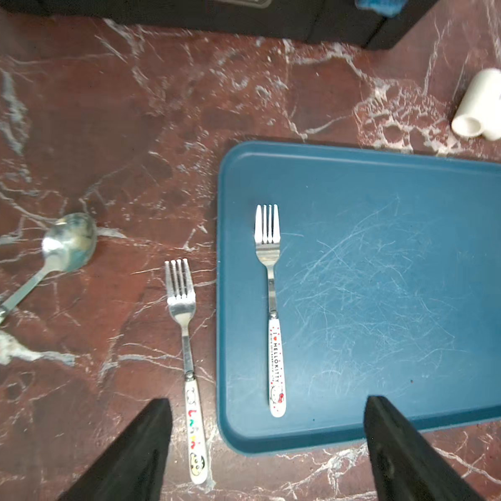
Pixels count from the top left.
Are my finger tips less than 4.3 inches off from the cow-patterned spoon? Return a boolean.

False

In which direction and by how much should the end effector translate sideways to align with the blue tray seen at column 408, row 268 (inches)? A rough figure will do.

6 inches right.

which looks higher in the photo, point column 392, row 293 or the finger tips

Point column 392, row 293.

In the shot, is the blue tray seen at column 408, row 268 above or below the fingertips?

Above.

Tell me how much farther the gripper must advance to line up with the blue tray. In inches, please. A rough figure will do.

Around 8 inches.

